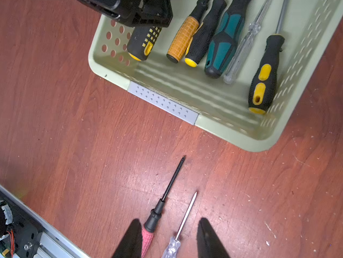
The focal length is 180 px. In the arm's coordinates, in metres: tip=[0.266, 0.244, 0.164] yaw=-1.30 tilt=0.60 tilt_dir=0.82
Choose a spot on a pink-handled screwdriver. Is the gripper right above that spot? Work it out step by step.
Pink-handled screwdriver: pixel (148, 238)
Going straight down, the gripper lands at: (209, 170)
Gap right in the picture ≈ -0.082 m
Gap up in the picture ≈ -0.088 m
Picture right, in the arm's axes = (cos(yaw), sin(yaw)) = (cos(-1.30), sin(-1.30)) = (0.267, -0.964)
Picture up, in the arm's axes = (-sin(yaw), cos(yaw)) = (0.964, 0.267)
Move = gap right × picture right + gap up × picture up = -0.082 × (0.267, -0.964) + (-0.088) × (0.964, 0.267) = (-0.107, 0.056) m
Goal = tip + move = (0.266, 0.244) + (-0.107, 0.056) = (0.159, 0.300) m
Distance to move = √((-0.107)² + 0.056²) = 0.121 m
Lined up (within 0.02 m)? 0.121 ≥ 0.02, so no
